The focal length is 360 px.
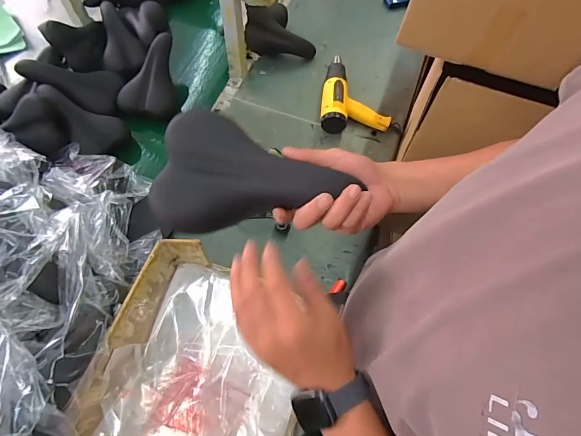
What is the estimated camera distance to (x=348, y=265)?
845mm

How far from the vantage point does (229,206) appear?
0.441 meters

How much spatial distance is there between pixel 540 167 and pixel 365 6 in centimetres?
123.8

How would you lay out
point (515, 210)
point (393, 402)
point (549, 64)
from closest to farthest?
point (515, 210), point (393, 402), point (549, 64)

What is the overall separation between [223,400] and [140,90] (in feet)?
2.797

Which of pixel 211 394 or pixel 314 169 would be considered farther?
pixel 211 394

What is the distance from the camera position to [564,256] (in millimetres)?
192

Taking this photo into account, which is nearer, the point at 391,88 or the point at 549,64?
the point at 549,64

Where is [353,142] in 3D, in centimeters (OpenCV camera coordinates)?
(17.6, -21.0, 99.6)

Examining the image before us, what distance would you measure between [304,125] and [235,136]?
586 millimetres

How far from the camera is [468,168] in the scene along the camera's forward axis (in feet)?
1.455

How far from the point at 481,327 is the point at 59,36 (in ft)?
4.034

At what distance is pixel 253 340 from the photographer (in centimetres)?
35.7

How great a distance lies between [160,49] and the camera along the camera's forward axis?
101.5cm

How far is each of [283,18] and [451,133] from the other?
0.713m

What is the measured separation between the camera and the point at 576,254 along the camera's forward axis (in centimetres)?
18.6

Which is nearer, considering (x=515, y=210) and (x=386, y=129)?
(x=515, y=210)

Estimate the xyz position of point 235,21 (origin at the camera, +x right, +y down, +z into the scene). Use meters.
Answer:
(-0.145, -0.516, 0.939)

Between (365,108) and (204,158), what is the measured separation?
26.57 inches

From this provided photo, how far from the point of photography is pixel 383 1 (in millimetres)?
1266

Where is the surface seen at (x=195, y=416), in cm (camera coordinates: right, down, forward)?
(-17.1, 35.6, 64.4)

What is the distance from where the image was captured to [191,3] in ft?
4.302

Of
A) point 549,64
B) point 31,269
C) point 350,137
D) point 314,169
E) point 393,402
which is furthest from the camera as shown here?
point 350,137
